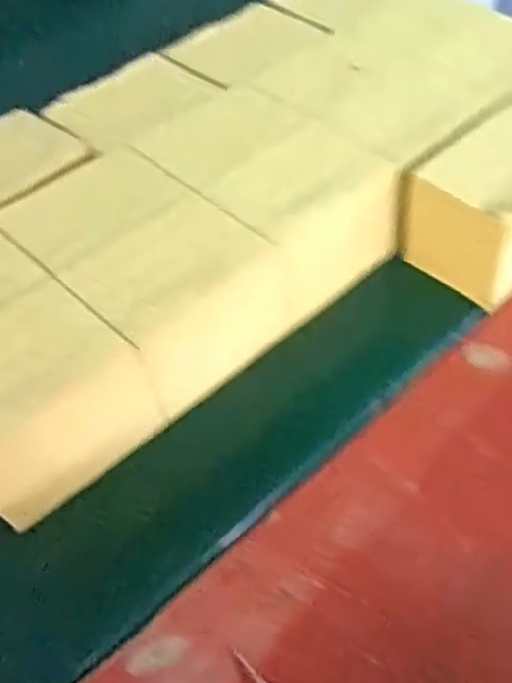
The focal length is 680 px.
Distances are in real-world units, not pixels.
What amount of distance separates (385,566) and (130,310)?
0.977 feet

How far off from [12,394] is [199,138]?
1.113 ft

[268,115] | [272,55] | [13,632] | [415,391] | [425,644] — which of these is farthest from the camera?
[272,55]

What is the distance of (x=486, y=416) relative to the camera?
0.61 metres

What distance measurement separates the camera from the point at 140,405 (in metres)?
0.59

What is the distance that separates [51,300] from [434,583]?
1.294ft

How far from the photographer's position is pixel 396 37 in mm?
822

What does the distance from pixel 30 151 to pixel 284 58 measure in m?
0.30

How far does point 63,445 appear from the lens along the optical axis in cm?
55.6

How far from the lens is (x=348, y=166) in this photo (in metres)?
0.67

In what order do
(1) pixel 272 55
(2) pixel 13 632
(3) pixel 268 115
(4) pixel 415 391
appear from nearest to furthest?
(2) pixel 13 632 → (4) pixel 415 391 → (3) pixel 268 115 → (1) pixel 272 55

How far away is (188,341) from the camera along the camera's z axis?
59.8 centimetres

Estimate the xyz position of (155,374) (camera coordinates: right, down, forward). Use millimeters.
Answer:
(-85, 30, 590)

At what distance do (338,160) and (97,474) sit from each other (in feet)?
1.22

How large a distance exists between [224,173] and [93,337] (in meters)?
0.23

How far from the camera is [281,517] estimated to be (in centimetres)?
57.1

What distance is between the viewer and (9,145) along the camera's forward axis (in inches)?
29.68

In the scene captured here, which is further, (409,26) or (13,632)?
(409,26)

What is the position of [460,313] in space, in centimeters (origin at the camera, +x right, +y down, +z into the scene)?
(21.0, -2.7, 69.4)

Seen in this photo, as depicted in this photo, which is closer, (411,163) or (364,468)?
(364,468)

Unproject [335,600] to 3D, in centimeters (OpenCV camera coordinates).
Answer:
(6.2, 20.6, 51.8)

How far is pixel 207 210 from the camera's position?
669 mm

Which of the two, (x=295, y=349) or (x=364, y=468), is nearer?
(x=364, y=468)
